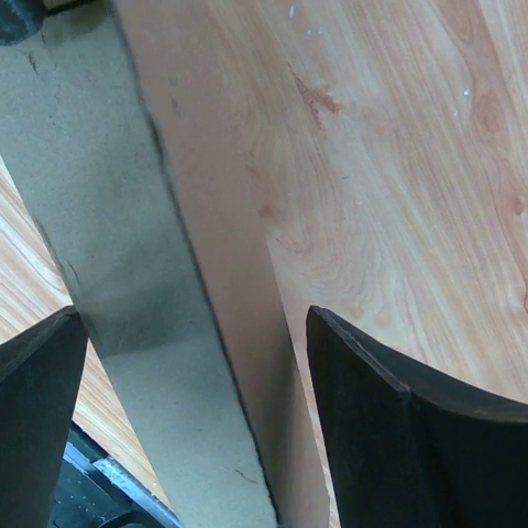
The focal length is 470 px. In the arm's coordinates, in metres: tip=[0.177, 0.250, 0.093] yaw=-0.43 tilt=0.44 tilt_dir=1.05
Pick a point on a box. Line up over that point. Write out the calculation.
Box: at (174, 275)
Where the gripper would land: (177, 318)
Error right in the picture ~ 0.000 m
Error up in the picture ~ 0.027 m
Picture right, in the arm's axes = (cos(yaw), sin(yaw)) = (cos(-0.43), sin(-0.43)) = (0.909, -0.417)
Picture up, in the arm's axes = (-sin(yaw), cos(yaw)) = (0.417, 0.909)
Move = error right * picture right + error up * picture up = 0.000 * (0.909, -0.417) + 0.027 * (0.417, 0.909) = (0.011, 0.025) m
New position = tip + move = (0.177, 0.250) + (0.011, 0.025) = (0.188, 0.275) m
Distance to move = sqrt(0.011**2 + 0.025**2) = 0.027 m
Lined up before moving (within 0.02 m)? 0.027 >= 0.02, so no
